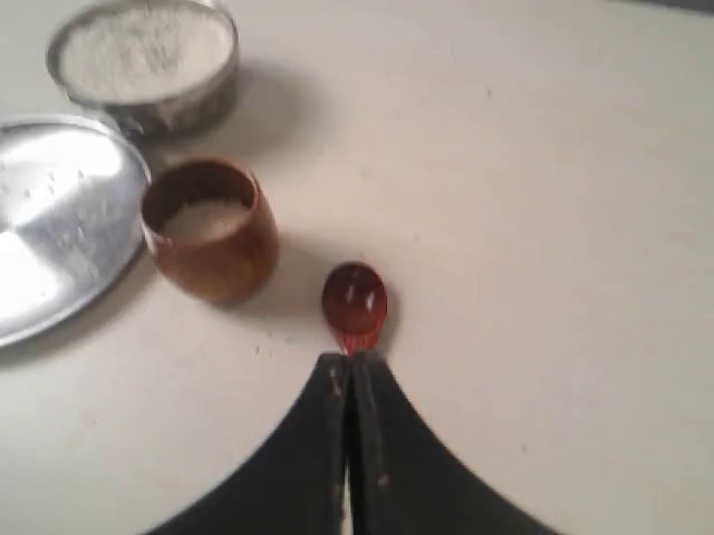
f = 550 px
### Which side, right or left, should the arm veer to avoid clipping the reddish-brown wooden cup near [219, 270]?
right

### A gripper heading camera-left to come level with the reddish-brown wooden cup halts here. Which error is this, overshot or stopped short?
stopped short

